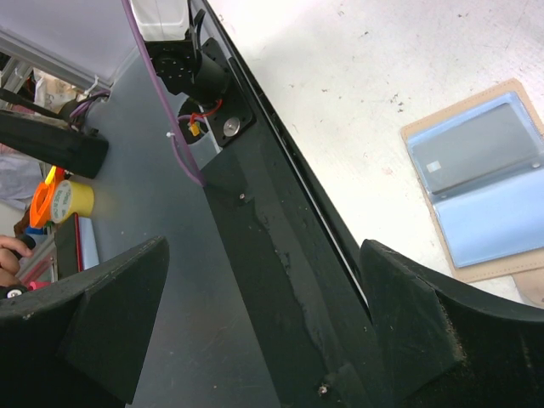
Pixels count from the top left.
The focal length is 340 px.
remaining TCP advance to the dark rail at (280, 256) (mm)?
125 mm

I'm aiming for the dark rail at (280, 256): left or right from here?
Right

